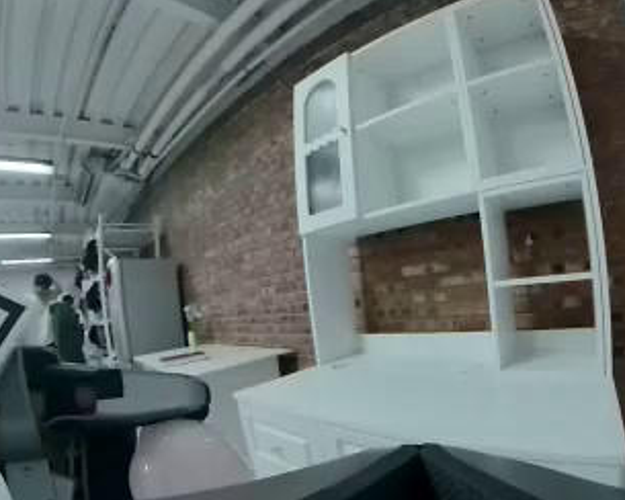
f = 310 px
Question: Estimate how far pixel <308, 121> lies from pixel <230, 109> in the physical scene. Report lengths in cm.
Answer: 147.2 centimetres

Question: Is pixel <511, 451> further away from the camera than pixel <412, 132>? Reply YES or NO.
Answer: NO

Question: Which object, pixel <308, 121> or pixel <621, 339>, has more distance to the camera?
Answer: pixel <308, 121>

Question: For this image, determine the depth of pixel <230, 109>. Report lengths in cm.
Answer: 244.8 centimetres

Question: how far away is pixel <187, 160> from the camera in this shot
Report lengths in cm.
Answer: 303.1 centimetres

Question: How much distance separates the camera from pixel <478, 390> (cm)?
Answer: 61.2 centimetres

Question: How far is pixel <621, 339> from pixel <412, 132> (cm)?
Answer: 102.2 centimetres

